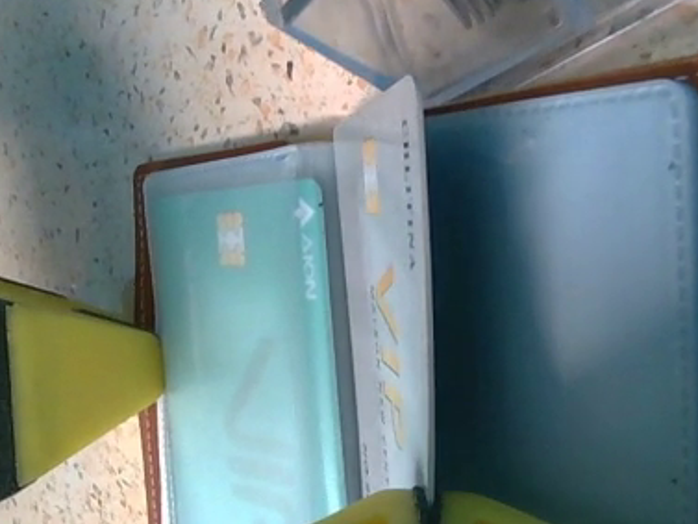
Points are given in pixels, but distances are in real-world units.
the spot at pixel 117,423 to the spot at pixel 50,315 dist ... 2.8 cm
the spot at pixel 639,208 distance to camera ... 8.4 cm
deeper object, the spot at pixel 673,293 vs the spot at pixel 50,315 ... the spot at pixel 50,315
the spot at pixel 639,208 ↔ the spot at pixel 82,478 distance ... 20.5 cm
